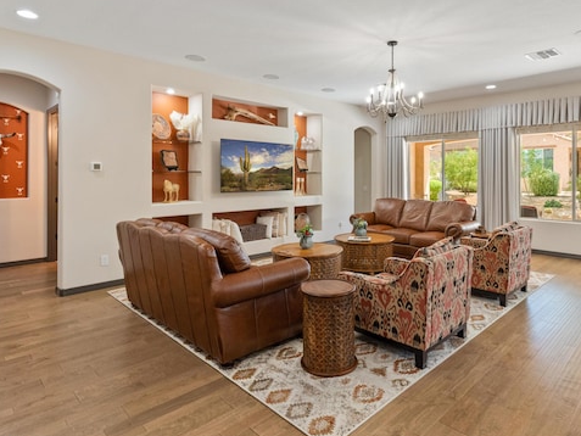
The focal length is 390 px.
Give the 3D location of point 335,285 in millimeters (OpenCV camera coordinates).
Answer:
(326, 474, 2745)

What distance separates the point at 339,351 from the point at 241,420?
2.48 feet

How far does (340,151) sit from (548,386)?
5.83 m

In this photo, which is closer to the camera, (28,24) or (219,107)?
(28,24)

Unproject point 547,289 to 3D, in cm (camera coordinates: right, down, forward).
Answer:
(312, 86, 448)

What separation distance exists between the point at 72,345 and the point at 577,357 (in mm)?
3968

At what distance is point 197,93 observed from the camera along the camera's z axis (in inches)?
226

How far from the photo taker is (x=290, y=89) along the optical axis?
6664mm

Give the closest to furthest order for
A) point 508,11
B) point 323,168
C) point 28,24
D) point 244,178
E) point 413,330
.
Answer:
1. point 413,330
2. point 508,11
3. point 28,24
4. point 244,178
5. point 323,168

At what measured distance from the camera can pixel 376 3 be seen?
3.29 meters

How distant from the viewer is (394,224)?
6.55m

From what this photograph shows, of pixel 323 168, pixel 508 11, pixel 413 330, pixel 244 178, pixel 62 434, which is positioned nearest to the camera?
pixel 62 434

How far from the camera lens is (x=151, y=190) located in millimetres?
5392

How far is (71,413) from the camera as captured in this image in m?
2.42

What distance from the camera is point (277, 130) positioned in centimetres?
667

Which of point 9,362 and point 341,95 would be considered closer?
point 9,362

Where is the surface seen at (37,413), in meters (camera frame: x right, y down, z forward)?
(-1.44, 1.12, 2.43)

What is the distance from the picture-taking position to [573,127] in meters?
6.04

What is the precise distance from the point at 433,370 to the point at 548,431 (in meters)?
0.79

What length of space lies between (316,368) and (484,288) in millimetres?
2389

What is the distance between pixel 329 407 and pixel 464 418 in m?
0.77

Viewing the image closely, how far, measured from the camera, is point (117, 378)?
9.19 feet

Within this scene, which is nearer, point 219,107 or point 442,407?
point 442,407
